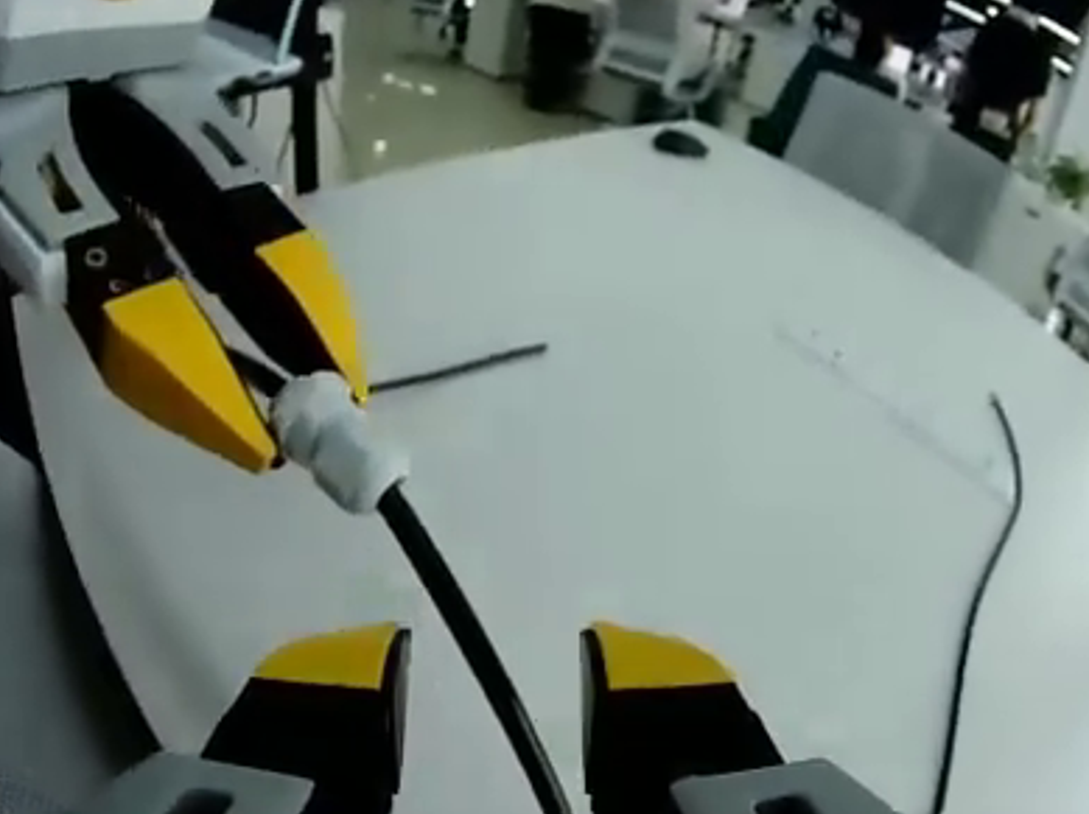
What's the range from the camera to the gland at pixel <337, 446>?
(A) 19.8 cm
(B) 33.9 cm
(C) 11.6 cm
(C) 11.6 cm
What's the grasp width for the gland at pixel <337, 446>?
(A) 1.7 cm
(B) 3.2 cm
(A) 1.7 cm
